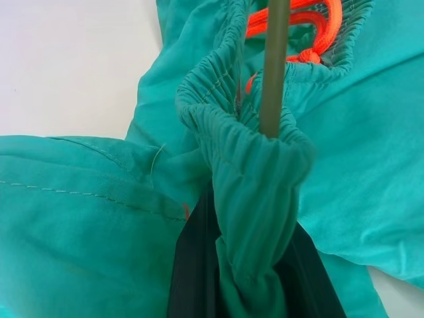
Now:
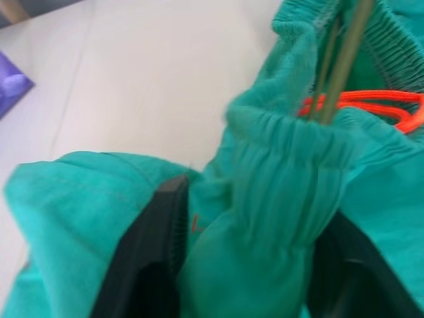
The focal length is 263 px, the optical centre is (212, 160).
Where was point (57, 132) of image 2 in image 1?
out of view
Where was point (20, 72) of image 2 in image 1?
out of view
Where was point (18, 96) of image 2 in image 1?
out of view
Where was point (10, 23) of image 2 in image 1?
out of view
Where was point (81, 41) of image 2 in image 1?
out of view
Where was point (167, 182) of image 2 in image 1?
on the gripper
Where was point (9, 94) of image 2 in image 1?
out of view
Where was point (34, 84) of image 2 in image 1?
out of view
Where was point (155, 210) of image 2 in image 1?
on the gripper
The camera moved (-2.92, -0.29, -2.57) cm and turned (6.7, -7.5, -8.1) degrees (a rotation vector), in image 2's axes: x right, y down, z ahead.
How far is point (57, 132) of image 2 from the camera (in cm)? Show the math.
Match in image 1: out of view, so can't triangulate
Estimated depth ≈ 28.3 cm
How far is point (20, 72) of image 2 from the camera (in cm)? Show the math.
Match in image 1: out of view, so can't triangulate
Estimated depth ≈ 33.6 cm
